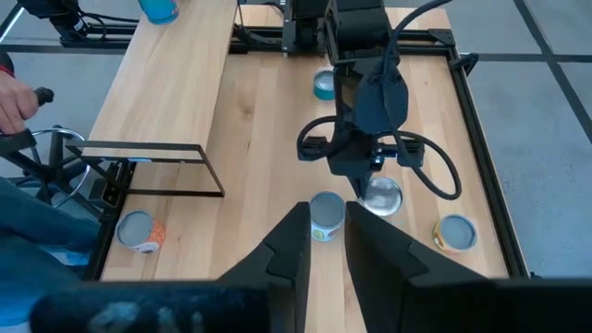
Is the point at [357, 208] less than 3.9 centimetres from the camera? (Y/N)
N
How far off is the point at [67, 168] from the point at [180, 82]? (Unit: centimetres)
128.4 centimetres
Which has the larger distance to the camera, the point at [139, 100] or the point at [488, 296]?
The point at [139, 100]
